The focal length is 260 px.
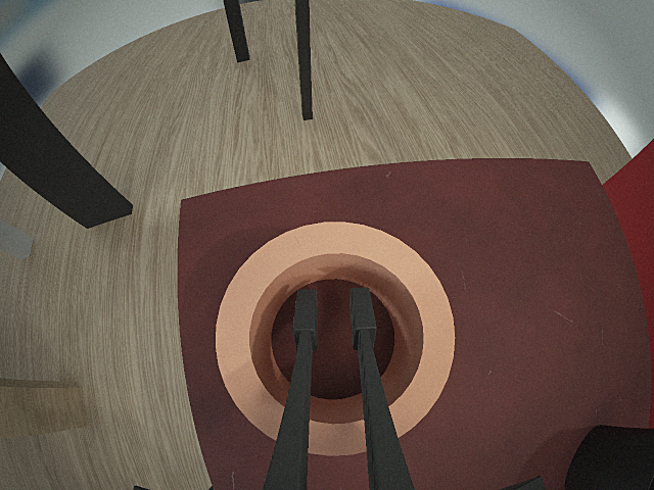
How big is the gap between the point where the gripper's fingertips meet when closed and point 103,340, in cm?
131.3

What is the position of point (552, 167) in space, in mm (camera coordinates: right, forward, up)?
(268, 210, 92)

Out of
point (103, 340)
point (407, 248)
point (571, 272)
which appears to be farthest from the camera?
point (103, 340)

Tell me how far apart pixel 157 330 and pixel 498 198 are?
1.141 meters

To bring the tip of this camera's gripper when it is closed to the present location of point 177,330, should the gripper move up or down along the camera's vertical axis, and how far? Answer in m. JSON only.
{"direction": "down", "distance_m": 0.311}

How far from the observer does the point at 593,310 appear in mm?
147

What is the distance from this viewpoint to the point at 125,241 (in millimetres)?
988

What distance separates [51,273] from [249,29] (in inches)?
106.99

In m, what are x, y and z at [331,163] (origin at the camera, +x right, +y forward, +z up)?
(0.021, 1.147, 0.378)

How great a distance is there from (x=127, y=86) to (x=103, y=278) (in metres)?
1.985

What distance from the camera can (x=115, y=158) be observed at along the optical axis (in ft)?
3.930

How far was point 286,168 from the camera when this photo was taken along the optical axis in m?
1.133

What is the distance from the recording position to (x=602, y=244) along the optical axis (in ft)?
0.572

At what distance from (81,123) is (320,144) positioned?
2.437m

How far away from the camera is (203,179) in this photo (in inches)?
43.86

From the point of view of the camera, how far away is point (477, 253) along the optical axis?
168mm

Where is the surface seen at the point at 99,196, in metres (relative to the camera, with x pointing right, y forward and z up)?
(-1.058, 0.838, 0.226)

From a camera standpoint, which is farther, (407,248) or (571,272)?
(571,272)

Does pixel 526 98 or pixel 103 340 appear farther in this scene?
pixel 526 98

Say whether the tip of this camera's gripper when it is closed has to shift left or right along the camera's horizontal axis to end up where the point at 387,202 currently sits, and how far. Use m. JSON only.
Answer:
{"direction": "right", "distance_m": 0.041}

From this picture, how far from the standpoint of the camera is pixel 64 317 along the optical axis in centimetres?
81.6

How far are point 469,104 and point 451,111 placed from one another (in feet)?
0.799

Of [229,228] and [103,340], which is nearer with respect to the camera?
[229,228]

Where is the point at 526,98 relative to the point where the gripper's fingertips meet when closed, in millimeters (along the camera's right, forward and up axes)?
(1843, 1440, 1382)

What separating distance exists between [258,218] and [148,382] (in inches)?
42.28

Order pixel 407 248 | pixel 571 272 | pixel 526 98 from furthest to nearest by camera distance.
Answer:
1. pixel 526 98
2. pixel 571 272
3. pixel 407 248

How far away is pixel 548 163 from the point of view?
211mm
